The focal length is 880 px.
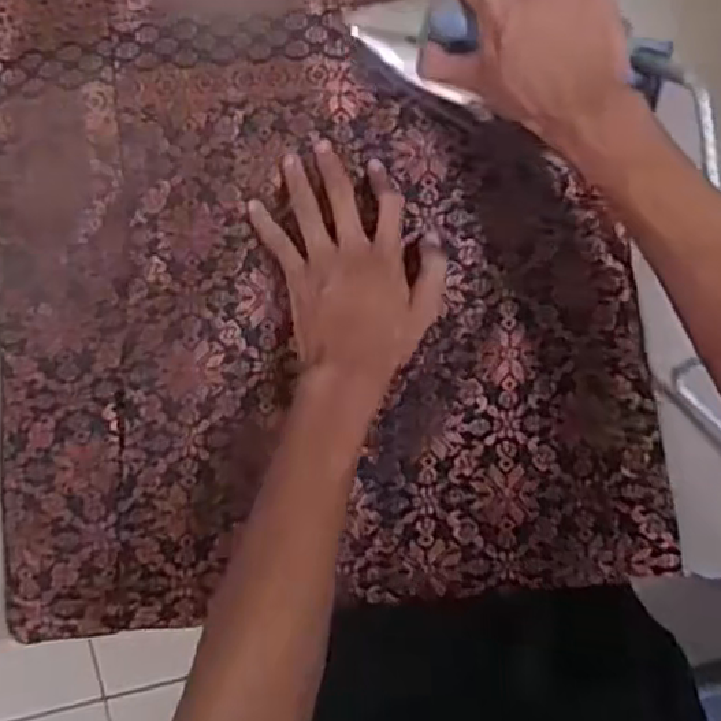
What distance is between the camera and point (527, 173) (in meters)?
0.645

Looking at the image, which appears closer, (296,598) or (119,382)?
(296,598)

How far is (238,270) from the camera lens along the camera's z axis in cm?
65.0

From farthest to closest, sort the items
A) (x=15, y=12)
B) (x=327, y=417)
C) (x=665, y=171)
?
(x=15, y=12) → (x=327, y=417) → (x=665, y=171)

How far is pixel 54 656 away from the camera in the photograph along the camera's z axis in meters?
1.830

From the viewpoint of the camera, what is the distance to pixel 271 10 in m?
0.636

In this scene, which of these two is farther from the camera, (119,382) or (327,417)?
(119,382)

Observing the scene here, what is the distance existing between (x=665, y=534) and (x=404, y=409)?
0.677ft

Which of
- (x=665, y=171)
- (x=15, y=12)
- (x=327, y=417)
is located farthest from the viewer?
(x=15, y=12)

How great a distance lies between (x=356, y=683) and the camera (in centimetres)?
59.0

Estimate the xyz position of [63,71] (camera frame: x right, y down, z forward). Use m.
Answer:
(-0.227, -0.220, 0.646)

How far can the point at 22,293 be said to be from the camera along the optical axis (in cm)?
65.3

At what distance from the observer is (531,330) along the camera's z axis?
2.123ft

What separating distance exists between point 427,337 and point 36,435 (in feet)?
0.985

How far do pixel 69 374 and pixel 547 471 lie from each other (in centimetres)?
35.9

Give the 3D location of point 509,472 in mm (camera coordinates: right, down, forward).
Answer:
(107, 79, 653)

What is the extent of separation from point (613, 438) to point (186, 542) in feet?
1.050

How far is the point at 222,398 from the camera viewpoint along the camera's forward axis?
64.6 cm

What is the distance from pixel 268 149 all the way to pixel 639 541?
15.50 inches

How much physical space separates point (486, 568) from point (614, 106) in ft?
1.127

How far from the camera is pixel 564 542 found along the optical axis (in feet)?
2.167

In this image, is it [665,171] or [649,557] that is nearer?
[665,171]

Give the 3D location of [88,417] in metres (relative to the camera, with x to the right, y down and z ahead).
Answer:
(-0.203, 0.042, 0.655)
